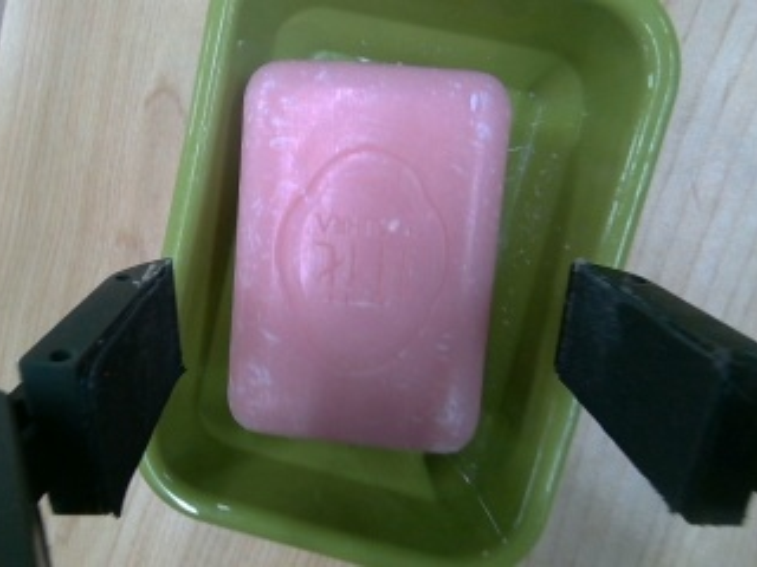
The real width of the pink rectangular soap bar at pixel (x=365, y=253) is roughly 49 millimetres.
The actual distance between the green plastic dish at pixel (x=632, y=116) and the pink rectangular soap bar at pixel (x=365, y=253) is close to 57 millimetres.
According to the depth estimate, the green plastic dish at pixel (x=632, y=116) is 96 millimetres from the camera.
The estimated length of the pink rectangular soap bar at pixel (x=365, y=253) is 71 millimetres.
